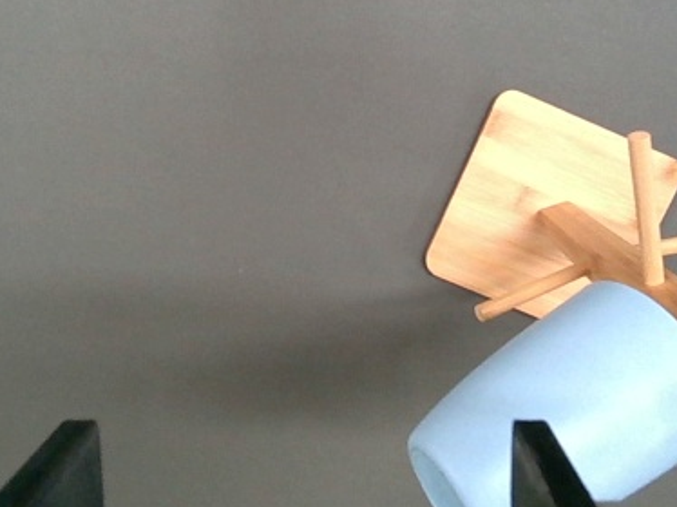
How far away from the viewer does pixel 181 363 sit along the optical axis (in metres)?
0.607

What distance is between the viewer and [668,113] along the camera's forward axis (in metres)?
0.542

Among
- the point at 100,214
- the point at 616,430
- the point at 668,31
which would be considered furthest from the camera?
the point at 100,214

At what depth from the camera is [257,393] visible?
611 millimetres

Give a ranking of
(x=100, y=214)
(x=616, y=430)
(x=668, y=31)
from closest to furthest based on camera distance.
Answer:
(x=616, y=430), (x=668, y=31), (x=100, y=214)

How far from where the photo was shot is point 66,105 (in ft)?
1.841

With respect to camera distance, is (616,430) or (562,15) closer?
(616,430)

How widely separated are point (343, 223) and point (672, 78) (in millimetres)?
283

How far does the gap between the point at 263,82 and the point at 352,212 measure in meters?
0.127

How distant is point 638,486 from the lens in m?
0.270

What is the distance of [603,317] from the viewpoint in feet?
0.917

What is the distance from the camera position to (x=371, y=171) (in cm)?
56.3

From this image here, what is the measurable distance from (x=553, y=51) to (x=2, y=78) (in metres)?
0.442

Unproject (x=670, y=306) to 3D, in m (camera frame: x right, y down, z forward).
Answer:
(0.152, 0.024, 0.322)

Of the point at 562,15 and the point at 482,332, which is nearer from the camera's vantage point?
the point at 562,15

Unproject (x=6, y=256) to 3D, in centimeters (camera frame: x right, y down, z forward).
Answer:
(-28.1, 0.2, 59.2)

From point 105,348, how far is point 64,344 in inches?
1.44

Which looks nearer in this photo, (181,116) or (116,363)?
(181,116)

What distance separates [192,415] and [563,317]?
408 millimetres

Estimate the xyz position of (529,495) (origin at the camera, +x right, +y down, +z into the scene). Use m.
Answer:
(0.037, 0.046, 0.138)

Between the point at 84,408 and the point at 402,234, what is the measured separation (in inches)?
12.45

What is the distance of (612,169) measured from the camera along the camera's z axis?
0.542 meters

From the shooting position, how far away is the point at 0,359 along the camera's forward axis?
24.16 inches
